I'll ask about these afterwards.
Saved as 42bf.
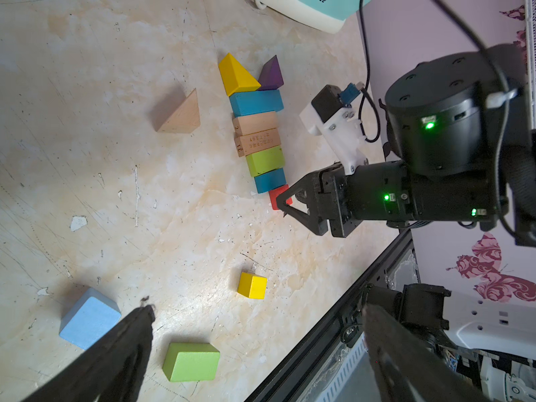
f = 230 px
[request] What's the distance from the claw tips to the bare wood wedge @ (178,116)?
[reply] 0.204 metres
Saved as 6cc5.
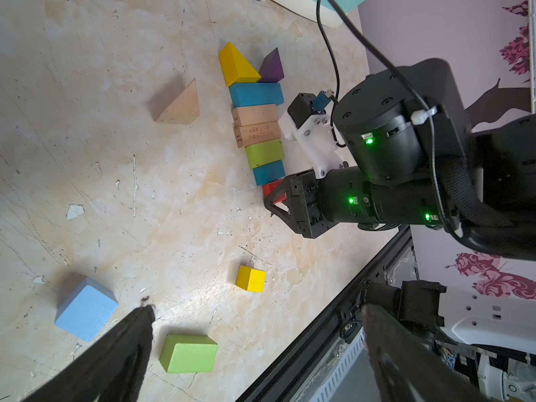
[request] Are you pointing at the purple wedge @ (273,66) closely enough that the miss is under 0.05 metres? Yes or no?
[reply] no
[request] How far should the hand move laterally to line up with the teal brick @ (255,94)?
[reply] right by 0.004 metres
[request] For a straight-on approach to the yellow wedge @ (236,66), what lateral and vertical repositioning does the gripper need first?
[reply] left by 0.021 metres / up by 0.093 metres
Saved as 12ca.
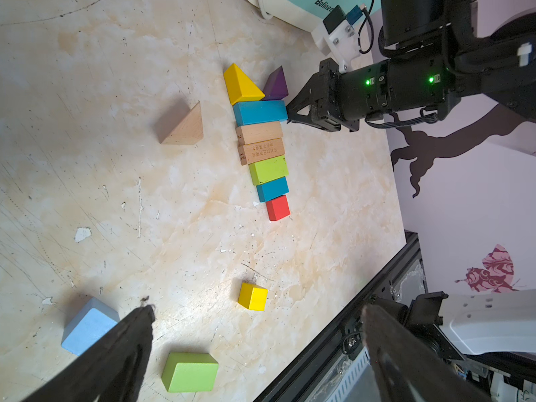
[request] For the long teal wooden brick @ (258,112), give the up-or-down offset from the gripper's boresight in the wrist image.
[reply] up by 0.040 metres
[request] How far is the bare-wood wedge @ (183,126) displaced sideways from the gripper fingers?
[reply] left by 0.075 metres
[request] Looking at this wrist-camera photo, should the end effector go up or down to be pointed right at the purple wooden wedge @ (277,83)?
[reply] up
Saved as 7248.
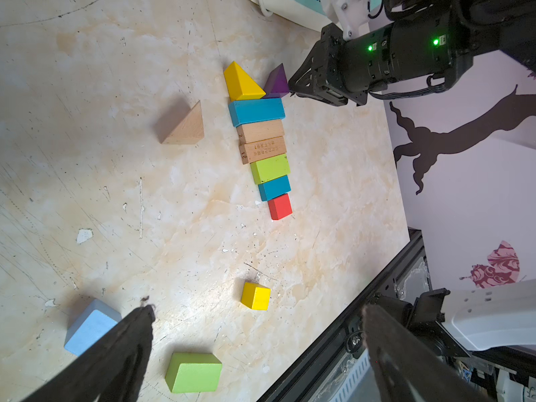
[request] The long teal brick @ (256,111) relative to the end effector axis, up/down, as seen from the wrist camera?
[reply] up by 0.041 metres
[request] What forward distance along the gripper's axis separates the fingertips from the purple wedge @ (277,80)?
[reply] 0.297 metres
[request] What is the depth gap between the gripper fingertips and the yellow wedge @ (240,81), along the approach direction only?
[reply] 0.253 metres
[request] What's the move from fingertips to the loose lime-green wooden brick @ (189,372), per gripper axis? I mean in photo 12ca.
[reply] left by 0.065 metres / down by 0.168 metres / forward by 0.065 metres
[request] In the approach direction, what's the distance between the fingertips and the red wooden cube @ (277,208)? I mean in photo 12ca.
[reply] 0.223 metres
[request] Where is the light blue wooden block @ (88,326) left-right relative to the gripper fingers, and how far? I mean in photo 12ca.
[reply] left by 0.132 metres
